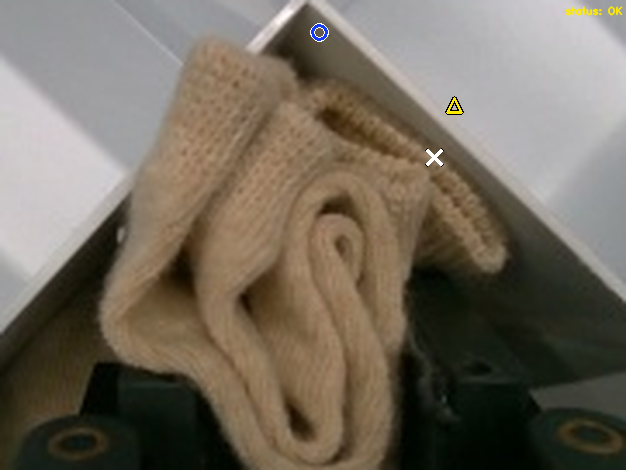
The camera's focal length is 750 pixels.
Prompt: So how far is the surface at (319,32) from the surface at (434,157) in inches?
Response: About 0.7 inches, straight-line.

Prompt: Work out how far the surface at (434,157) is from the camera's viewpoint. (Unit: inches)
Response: It's roughly 3.1 inches from the lens.

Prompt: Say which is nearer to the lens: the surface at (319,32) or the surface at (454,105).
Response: The surface at (319,32) is closest.

